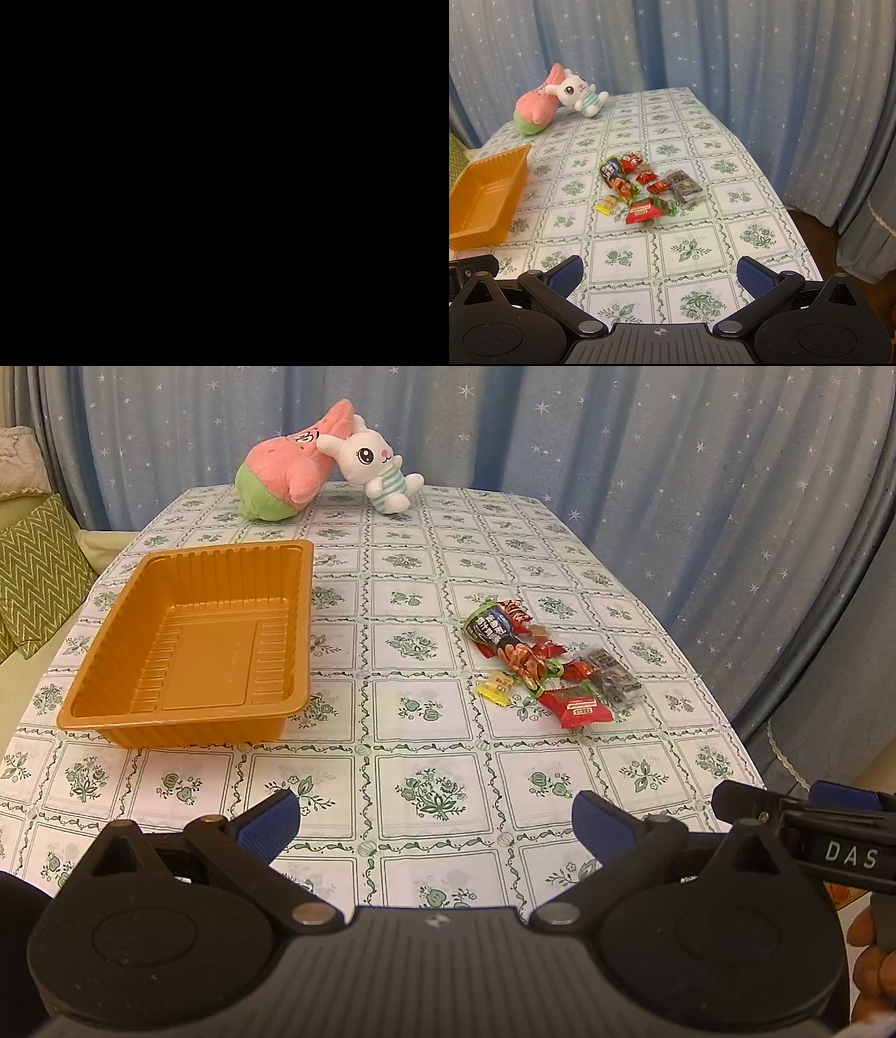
Depth check: which is nearer the camera, the long dark-and-green packet at (617, 179) or the flat red packet at (643, 213)?
The flat red packet.

Could you estimate how far the small yellow candy at (606, 204) is from the camera?
39.0 cm.

How far from the camera would you say point (583, 57) is?
86.1 cm.

Could you work out the distance between point (753, 132) and the long dark-and-green packet at (617, 179)?
79.8 cm.

Depth-wise, which is further back, point (796, 132) or point (714, 207)?
Point (796, 132).

What's the as-the-crow-flies distance from the flat red packet at (643, 213) to point (714, 207)?
11.8 cm.

Please report the distance between the lens and point (753, 132).
101.8 cm.

Depth difference? point (743, 23) vs. point (748, 168).
26.8 cm.

